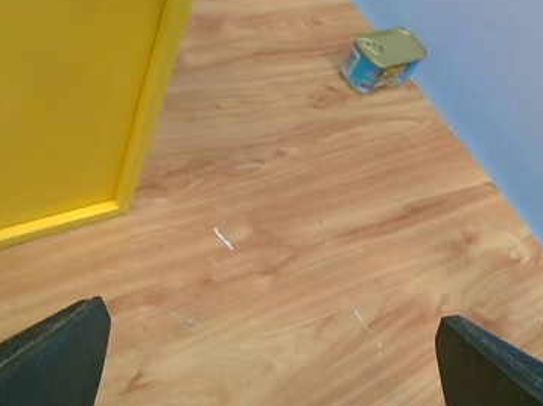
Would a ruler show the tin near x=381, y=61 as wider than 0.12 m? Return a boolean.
False

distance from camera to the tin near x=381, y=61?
About 694 mm from the camera.

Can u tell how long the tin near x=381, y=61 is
Around 111 mm long.

